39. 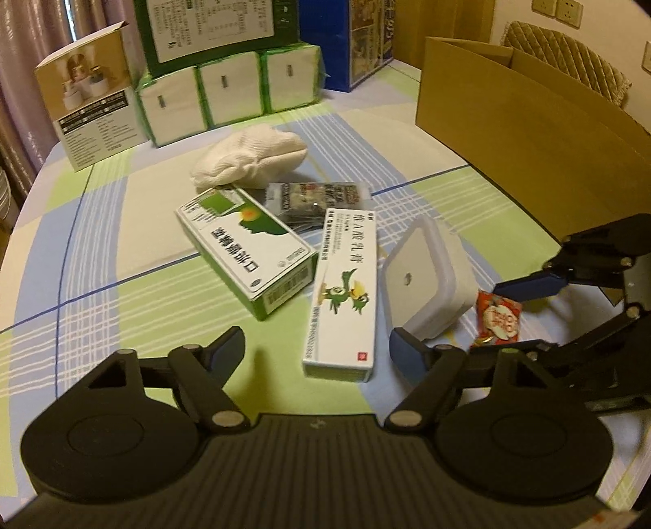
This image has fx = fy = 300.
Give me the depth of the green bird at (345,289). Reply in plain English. As far as I can tell, the green bird at (345,289) is 183 millimeters from the camera.
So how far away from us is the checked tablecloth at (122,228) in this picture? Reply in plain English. The checked tablecloth at (122,228) has a depth from the camera of 258 millimeters.
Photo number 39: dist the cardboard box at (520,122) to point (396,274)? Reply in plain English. The 3D distance between the cardboard box at (520,122) and point (396,274) comes to 203 millimeters.
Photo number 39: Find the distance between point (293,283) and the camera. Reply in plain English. Seen from the camera, point (293,283) lies at a depth of 199 millimeters.
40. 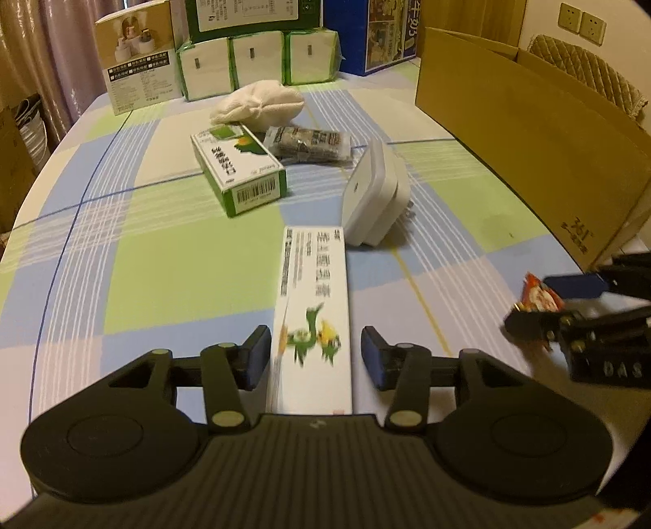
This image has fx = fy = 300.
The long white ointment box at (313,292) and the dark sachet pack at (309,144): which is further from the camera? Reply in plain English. Between the long white ointment box at (313,292) and the dark sachet pack at (309,144), the greater distance from the camera belongs to the dark sachet pack.
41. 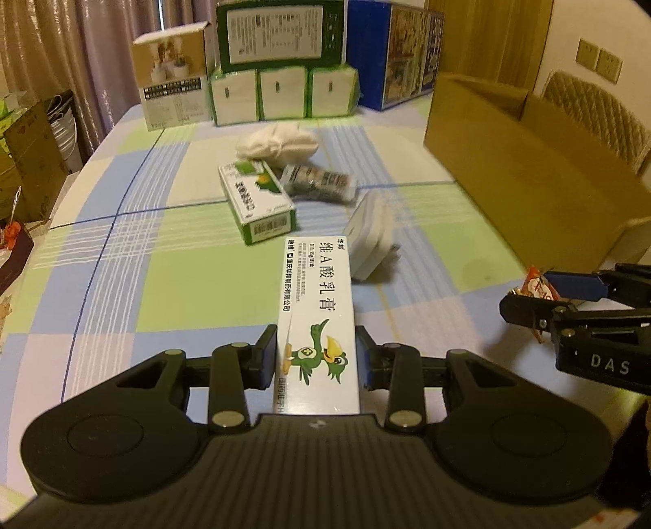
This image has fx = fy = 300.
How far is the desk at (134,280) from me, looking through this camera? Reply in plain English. The desk at (134,280) has a depth from the camera of 260 millimeters.
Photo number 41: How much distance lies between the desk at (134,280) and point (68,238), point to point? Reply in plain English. A string stretched from the desk at (134,280) to point (68,238) would measure 153 millimeters.
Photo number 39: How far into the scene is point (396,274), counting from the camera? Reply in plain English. Measured from the camera, point (396,274) is 187 millimeters away.
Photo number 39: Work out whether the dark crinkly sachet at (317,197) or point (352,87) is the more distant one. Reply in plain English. Between the dark crinkly sachet at (317,197) and point (352,87), the greater distance from the camera belongs to point (352,87).
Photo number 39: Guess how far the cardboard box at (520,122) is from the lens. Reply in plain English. From the lens, the cardboard box at (520,122) is about 221 millimeters away.
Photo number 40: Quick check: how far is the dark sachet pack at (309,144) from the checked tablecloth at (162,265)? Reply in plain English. Measured in 3D, the distance from the dark sachet pack at (309,144) to the checked tablecloth at (162,265) is 173 millimeters.
